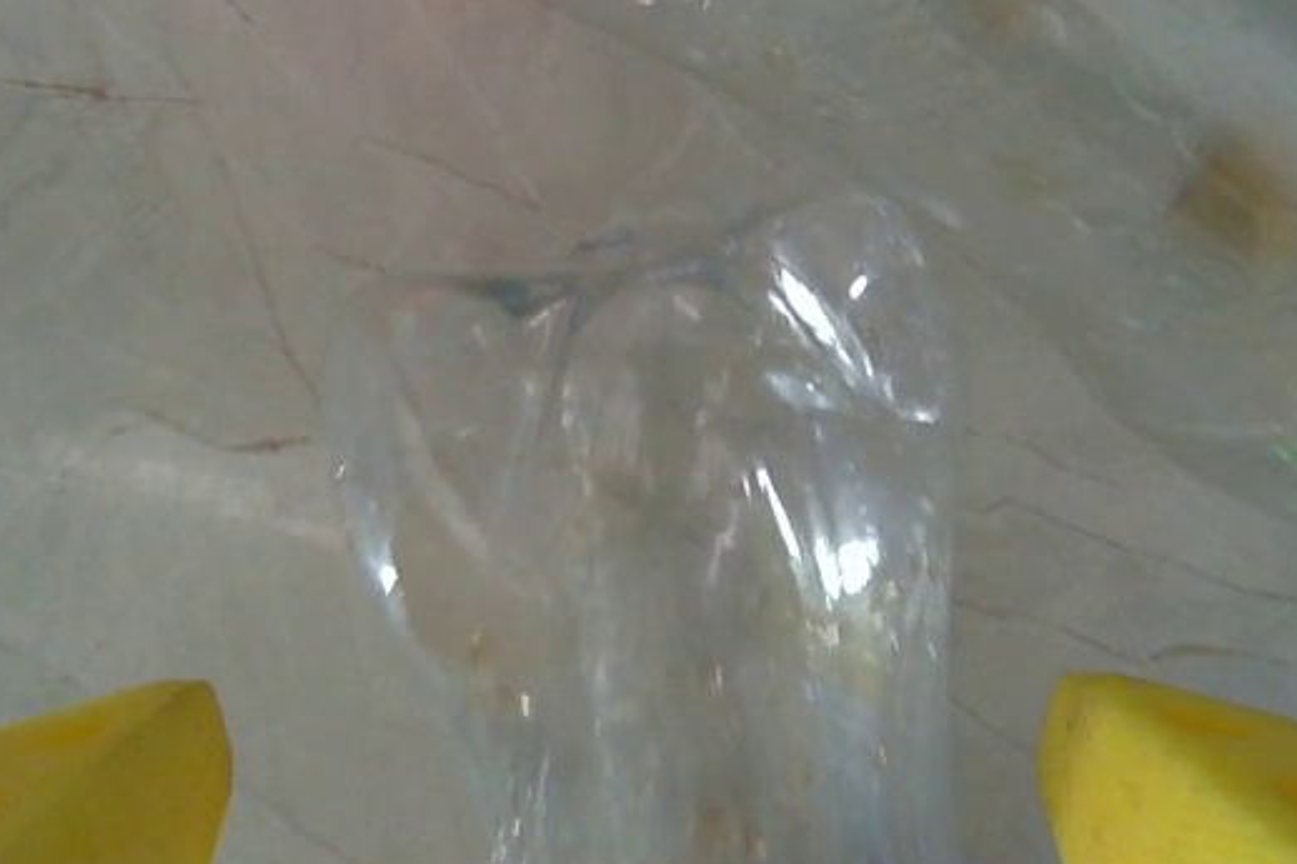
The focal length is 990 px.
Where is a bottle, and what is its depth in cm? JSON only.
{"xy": [644, 479], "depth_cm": 14.2}
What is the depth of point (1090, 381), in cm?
13.4
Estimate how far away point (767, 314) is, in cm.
13.4
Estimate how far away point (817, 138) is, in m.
0.13
